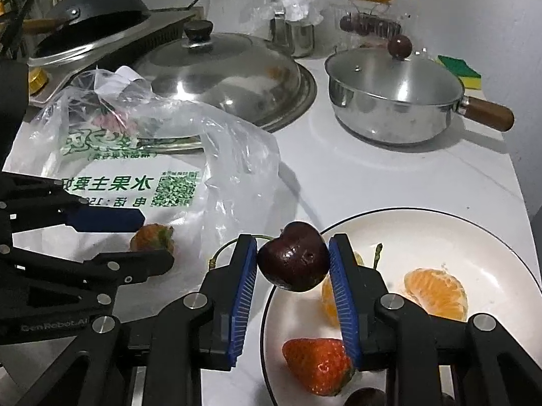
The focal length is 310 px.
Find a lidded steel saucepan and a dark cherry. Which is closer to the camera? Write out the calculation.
Lidded steel saucepan: pixel (392, 103), depth ≈ 28.4 cm
Dark cherry: pixel (293, 257), depth ≈ 11.1 cm
Depths: 11.1 < 28.4
Answer: dark cherry
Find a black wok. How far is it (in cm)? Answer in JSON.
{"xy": [94, 18], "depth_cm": 47.6}
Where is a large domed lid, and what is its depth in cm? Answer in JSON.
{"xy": [221, 73], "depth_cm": 36.2}
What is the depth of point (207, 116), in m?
0.259
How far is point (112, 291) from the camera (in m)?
0.128
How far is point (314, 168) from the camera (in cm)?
30.5
